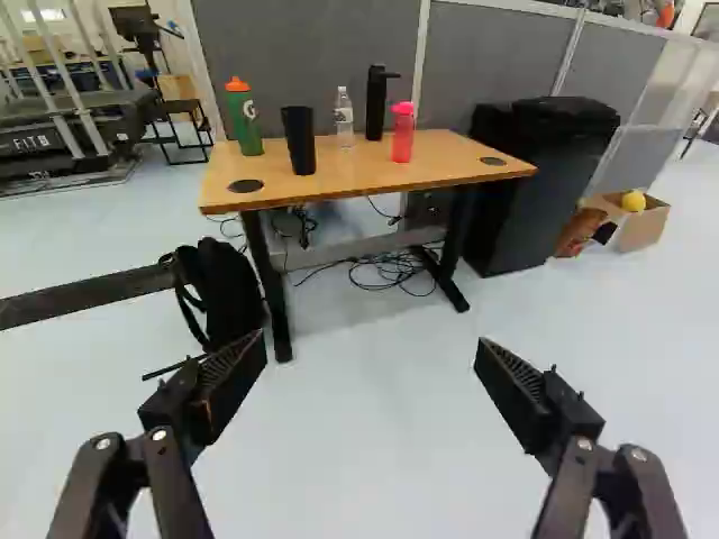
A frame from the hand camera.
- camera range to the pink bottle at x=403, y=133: 91 centimetres
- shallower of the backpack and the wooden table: the wooden table
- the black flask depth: 107 centimetres
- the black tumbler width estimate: 8 centimetres
